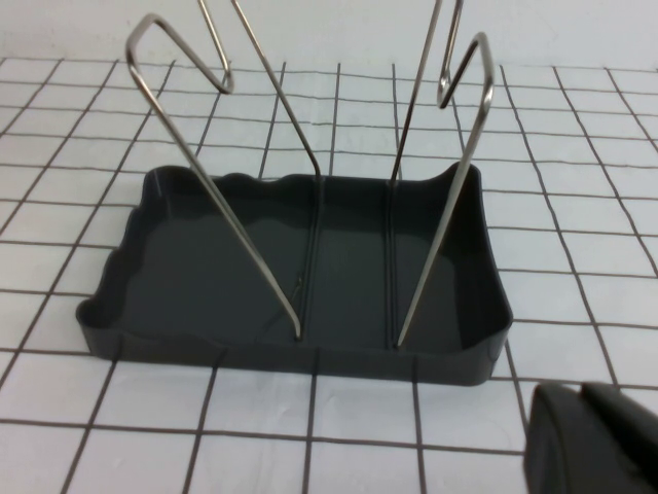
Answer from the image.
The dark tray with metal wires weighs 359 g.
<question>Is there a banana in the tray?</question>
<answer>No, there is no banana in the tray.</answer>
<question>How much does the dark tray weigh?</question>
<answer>359 g</answer>
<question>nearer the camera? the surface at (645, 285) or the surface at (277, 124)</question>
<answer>The surface at (645, 285).</answer>
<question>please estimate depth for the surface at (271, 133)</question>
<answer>48.0 cm.</answer>
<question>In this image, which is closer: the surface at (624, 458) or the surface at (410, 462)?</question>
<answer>The surface at (624, 458).</answer>
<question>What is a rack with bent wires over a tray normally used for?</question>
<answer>Holding or draining items</answer>
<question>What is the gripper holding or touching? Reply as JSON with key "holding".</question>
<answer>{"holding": null}</answer>
